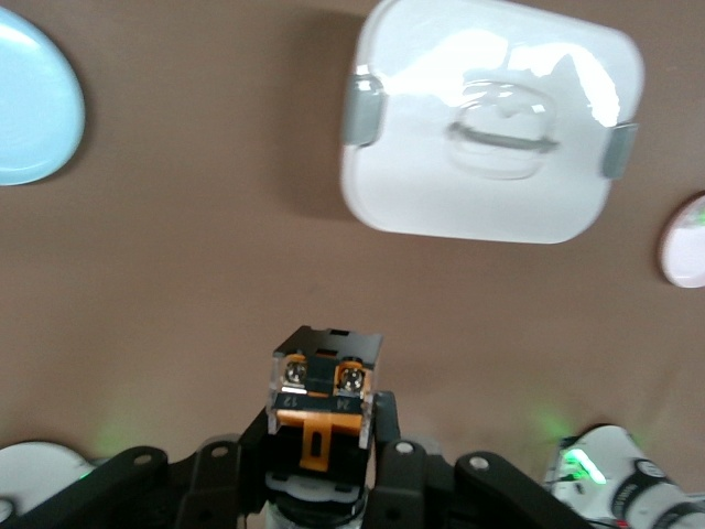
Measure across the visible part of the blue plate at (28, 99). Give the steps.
True span: about 15.5 cm
Edge pixels: (42, 32), (42, 179)
Span in pixels = 179 - 32 = 147 px
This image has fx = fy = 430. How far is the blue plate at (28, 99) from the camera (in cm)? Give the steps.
Distance from the camera = focal length * true span / span in pixels = 430 * 15.5 / 147 = 45.3 cm
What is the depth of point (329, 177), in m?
0.58
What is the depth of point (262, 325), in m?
0.64
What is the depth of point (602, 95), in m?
0.46
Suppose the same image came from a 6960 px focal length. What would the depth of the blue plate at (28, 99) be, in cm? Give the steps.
Distance from the camera = focal length * true span / span in pixels = 6960 * 15.5 / 147 = 733.9 cm
